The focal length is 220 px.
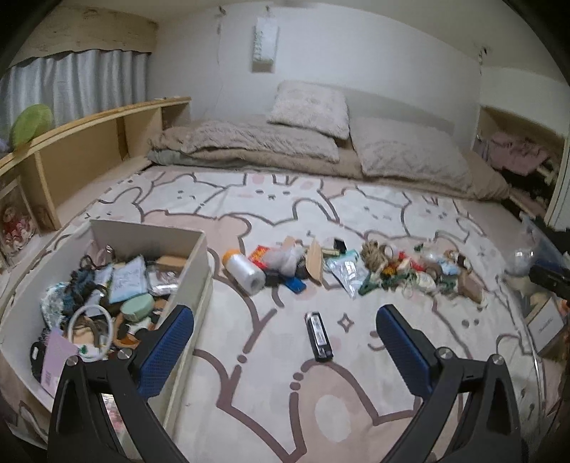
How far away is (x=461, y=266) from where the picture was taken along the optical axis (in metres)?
0.42

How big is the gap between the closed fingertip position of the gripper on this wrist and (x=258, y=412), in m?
0.18

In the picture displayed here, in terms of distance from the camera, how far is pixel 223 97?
1.03 meters

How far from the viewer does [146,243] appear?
0.32 m

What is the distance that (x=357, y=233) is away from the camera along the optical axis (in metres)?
0.52

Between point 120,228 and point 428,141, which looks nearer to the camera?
point 120,228

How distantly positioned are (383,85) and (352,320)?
1286 mm

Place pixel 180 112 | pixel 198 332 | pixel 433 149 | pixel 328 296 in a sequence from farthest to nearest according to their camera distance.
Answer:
pixel 180 112, pixel 433 149, pixel 328 296, pixel 198 332

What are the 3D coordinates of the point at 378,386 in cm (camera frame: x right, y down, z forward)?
(12.8, 19.0, 22.6)

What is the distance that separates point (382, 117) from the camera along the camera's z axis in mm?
1040

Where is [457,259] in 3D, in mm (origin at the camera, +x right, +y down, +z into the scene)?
(466, 41, 442)

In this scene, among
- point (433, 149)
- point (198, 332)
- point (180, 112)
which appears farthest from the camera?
point (180, 112)

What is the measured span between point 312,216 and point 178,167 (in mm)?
604

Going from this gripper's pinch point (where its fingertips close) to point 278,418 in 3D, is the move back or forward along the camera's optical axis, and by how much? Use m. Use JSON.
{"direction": "forward", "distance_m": 0.064}

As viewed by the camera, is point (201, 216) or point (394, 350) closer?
point (394, 350)

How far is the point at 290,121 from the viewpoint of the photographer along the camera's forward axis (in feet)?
2.87

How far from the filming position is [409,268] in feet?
1.32

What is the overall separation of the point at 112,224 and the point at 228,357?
0.966ft

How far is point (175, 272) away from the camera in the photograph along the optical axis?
29.3 centimetres

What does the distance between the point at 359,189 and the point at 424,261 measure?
391mm

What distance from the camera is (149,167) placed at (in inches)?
31.75

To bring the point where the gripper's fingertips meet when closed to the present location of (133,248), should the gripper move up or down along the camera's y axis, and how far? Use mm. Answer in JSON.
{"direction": "up", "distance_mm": 28}

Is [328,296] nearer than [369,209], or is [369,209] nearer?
[328,296]

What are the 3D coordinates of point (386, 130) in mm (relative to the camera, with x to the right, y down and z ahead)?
(505, -552, 873)

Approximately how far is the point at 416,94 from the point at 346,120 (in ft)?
1.96

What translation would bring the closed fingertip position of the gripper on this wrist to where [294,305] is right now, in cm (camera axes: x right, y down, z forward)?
(1.9, 6.4, 21.4)
